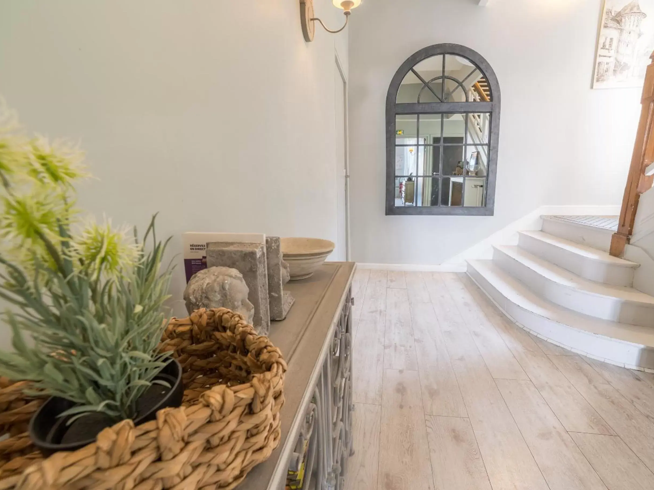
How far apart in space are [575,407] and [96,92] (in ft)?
6.88

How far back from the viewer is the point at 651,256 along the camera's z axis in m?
2.02

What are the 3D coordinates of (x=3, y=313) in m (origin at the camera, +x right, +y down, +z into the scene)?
(-0.25, 0.05, 0.26)

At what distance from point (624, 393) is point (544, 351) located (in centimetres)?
44

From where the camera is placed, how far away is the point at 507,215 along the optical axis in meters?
3.44

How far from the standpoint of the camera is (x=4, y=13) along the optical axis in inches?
13.0

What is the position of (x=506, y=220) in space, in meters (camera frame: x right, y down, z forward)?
(2.02, -0.28, 3.45)

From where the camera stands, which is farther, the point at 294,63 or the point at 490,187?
the point at 490,187

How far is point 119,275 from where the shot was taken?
26 cm

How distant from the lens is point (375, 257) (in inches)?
151

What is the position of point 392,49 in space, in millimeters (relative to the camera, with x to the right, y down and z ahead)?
(705, -2093, 3346)

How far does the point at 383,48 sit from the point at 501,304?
9.35 feet

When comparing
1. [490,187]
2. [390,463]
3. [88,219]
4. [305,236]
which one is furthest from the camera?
[490,187]

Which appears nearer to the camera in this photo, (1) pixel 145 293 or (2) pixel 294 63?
(1) pixel 145 293

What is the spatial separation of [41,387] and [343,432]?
3.37 ft

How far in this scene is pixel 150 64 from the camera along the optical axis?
521 millimetres

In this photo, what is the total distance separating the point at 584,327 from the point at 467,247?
1734mm

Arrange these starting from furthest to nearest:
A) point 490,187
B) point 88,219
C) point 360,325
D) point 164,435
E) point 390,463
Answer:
point 490,187 → point 360,325 → point 390,463 → point 88,219 → point 164,435

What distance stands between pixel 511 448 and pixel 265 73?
1.70 m

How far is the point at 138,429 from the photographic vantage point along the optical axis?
23 cm

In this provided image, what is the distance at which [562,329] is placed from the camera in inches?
79.1

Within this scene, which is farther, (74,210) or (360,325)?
(360,325)

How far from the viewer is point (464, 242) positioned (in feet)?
11.8
